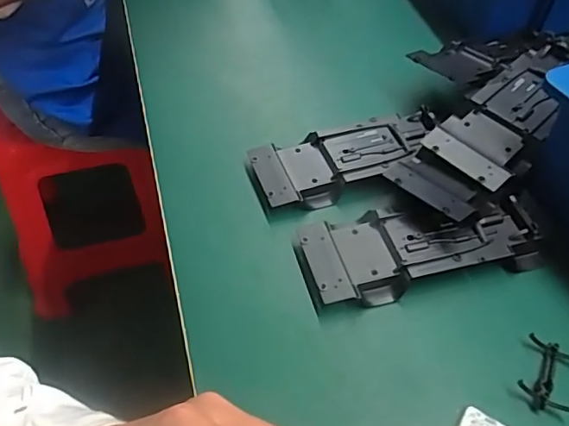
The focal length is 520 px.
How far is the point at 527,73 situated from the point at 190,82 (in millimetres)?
326

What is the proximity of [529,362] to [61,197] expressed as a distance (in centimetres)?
121.8

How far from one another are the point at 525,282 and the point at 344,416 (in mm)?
183

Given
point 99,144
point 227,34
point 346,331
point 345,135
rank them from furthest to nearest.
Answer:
point 99,144, point 227,34, point 345,135, point 346,331

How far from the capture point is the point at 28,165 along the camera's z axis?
2.933 ft

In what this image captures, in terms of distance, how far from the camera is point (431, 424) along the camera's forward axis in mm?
331

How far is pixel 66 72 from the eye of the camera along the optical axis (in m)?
0.740

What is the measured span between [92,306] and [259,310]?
849 mm

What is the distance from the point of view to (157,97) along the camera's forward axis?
1.725 ft

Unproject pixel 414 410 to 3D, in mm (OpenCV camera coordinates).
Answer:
(83, 127, 336)

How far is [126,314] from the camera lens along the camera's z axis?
113.7cm

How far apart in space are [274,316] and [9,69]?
1.937 ft

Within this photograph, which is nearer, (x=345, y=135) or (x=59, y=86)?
(x=345, y=135)

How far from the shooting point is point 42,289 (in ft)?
3.582

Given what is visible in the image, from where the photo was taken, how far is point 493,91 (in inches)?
18.32

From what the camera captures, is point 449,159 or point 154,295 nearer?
point 449,159

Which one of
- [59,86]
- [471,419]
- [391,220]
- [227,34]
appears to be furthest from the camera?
[59,86]

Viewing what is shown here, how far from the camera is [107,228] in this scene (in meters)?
1.372

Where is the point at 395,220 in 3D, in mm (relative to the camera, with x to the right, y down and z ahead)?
(88, 6, 417)

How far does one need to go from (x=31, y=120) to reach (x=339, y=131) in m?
0.544

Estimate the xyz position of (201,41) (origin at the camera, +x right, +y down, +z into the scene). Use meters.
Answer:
(-0.097, -0.200, 0.603)

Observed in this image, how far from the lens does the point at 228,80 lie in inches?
21.64
